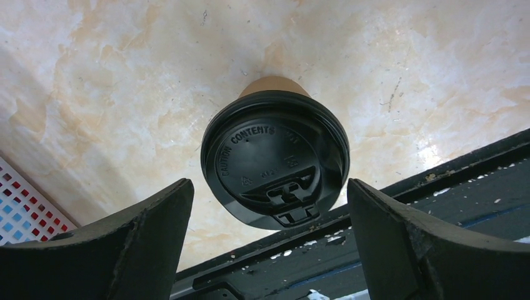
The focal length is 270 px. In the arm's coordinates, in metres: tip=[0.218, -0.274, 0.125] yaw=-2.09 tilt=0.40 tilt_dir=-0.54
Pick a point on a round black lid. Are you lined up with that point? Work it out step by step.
Round black lid: at (275, 151)
Spot straight below the gripper: (269, 181)
Offset right in the picture ≈ 0.002 m
Offset up in the picture ≈ 0.020 m
Picture right, in the arm's axes = (cos(yaw), sin(yaw)) = (cos(-2.09), sin(-2.09)) = (-0.496, -0.868)
Picture up, in the arm's axes = (-sin(yaw), cos(yaw)) = (0.868, -0.496)
Move = offset right * picture right + offset up * picture up = 0.002 * (-0.496, -0.868) + 0.020 * (0.868, -0.496) = (0.016, -0.012) m
Target = tip + move = (0.218, -0.274) + (0.016, -0.012) = (0.234, -0.286) m
Distance to move = sqrt(0.016^2 + (-0.012)^2) = 0.02000 m
Lined up (within 0.02 m)? 0.02000 >= 0.02, so no
